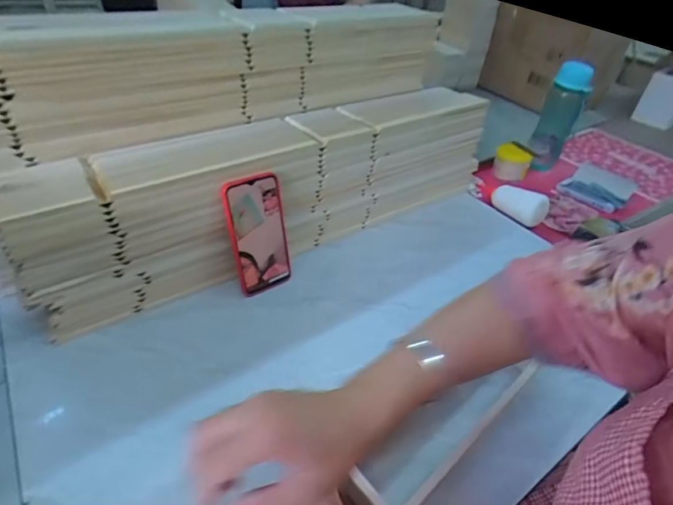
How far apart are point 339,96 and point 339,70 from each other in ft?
0.132

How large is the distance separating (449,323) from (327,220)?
343 millimetres

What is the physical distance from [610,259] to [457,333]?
0.126 m

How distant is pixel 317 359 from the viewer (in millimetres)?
511

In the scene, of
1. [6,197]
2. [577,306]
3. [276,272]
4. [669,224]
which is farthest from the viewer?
[276,272]

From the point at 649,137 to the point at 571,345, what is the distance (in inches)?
47.41

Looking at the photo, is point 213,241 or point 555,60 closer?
point 213,241

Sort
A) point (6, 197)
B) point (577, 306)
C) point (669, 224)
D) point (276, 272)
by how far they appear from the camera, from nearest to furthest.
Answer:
point (669, 224)
point (577, 306)
point (6, 197)
point (276, 272)

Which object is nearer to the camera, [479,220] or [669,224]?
[669,224]

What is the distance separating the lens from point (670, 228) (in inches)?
10.54

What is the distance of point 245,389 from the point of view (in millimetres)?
469

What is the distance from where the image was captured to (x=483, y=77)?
52.46 inches

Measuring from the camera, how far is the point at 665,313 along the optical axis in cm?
26.8

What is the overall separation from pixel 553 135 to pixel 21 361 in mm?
1066

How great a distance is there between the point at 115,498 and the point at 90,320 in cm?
21.6

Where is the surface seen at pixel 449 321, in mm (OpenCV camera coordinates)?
(98, 59, 355)

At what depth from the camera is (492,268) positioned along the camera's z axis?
2.213ft

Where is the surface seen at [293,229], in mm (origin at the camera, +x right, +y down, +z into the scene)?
(-66, -35, 625)

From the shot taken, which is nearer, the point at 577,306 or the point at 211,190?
the point at 577,306

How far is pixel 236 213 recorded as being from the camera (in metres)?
0.525

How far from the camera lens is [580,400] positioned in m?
0.482

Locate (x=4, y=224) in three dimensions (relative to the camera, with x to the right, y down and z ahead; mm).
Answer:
(-314, -27, 387)

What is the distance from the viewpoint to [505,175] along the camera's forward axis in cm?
92.5
